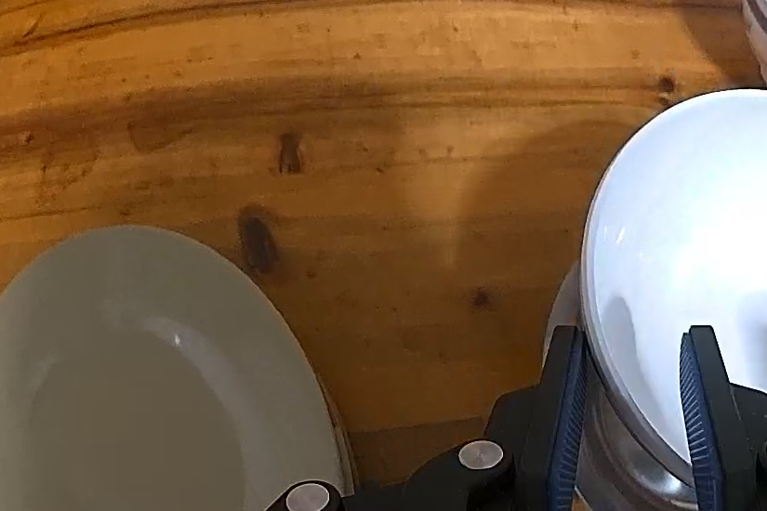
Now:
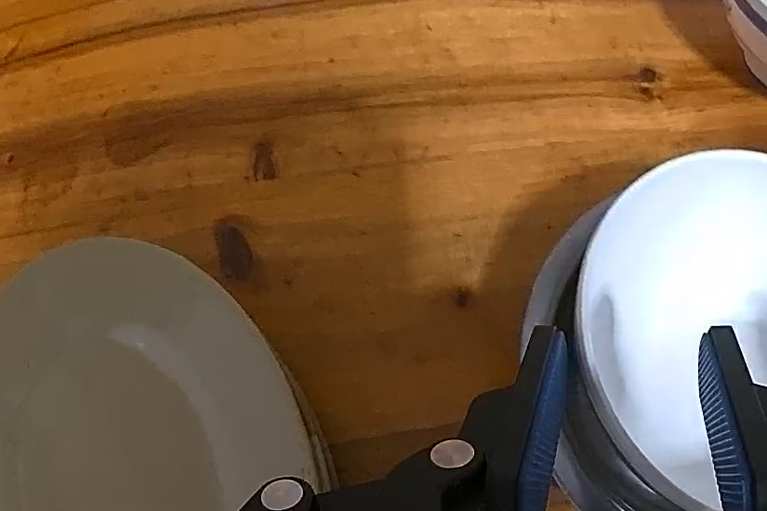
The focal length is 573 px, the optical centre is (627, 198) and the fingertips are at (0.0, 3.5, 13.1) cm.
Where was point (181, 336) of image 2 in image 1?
[205, 326]
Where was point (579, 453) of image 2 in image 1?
[595, 453]
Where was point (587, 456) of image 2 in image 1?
[602, 456]
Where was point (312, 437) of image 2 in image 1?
[336, 428]
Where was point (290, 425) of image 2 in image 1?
[316, 420]
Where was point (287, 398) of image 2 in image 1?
[313, 391]
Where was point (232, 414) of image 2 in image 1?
[258, 406]
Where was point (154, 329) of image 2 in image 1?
[178, 318]
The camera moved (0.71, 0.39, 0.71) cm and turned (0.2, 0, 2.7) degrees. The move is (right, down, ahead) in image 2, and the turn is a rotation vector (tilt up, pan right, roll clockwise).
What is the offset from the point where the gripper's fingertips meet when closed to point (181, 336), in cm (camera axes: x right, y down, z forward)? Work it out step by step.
Match in image 1: (205, 326)
Lens distortion: too large to triangulate
Depth by eye ≈ 12.2 cm
Right of the camera ≈ -12.6 cm
Down from the camera ≈ 3.9 cm
Offset = (right, down, depth) - fingertips = (-12.6, 3.9, 12.2) - (0.0, 3.5, 13.1) = (-12.6, 0.4, -0.9) cm
If I closed now, would that point be between the fingertips? no
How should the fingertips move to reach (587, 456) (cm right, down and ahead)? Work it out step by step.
Match in image 1: (602, 456)
Lens distortion: too large to triangulate
Depth by eye ≈ 12.3 cm
Right of the camera ≈ -0.9 cm
Down from the camera ≈ 6.0 cm
Offset = (right, down, depth) - fingertips = (-0.9, 6.0, 12.3) - (0.0, 3.5, 13.1) = (-0.9, 2.5, -0.8) cm
If I closed now, would that point be between the fingertips? no
